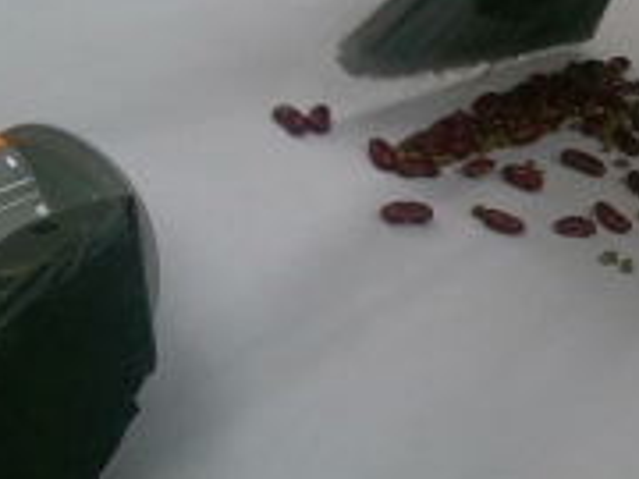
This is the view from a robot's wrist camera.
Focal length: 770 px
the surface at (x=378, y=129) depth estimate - 30.0 cm
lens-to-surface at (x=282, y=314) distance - 22.5 cm
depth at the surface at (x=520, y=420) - 19.9 cm
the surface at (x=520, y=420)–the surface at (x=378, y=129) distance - 13.9 cm
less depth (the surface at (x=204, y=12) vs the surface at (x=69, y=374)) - The surface at (x=69, y=374)
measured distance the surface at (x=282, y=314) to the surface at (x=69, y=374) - 14.7 cm
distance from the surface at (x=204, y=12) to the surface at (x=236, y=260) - 17.1 cm
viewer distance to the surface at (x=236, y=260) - 24.1 cm
